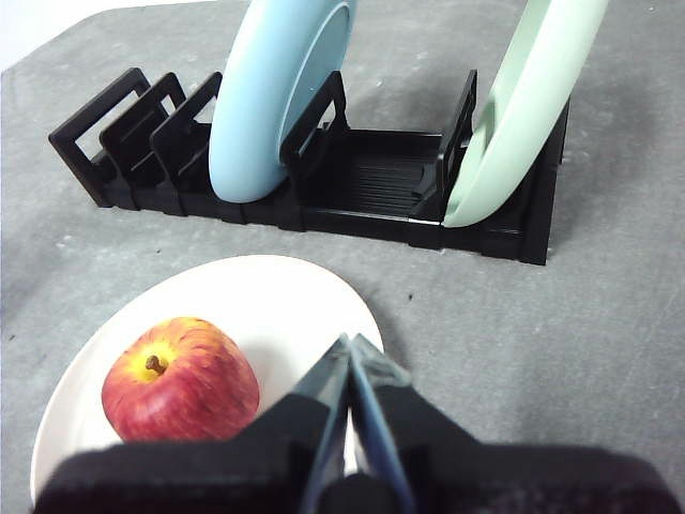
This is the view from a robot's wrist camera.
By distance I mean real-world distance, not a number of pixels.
Between the spot at x=267, y=75 and the spot at x=485, y=33, what's the distance? Write numbers in words.
Three hundred sixty-five millimetres
Tell me the distance between the spot at x=584, y=138 and the spot at x=172, y=160. Write numbers in words.
Three hundred thirty-four millimetres
Give me the range from the camera to the spot at x=103, y=307. Write numbers in words.
Three hundred sixty-seven millimetres
From the camera, how far is the spot at x=172, y=160? Write numbers in words.
Four hundred three millimetres
Would you say the spot at x=485, y=33 sits under 230 millimetres away from the camera?
No
Is the spot at x=412, y=306 at a shallower depth than the spot at x=431, y=127?
Yes
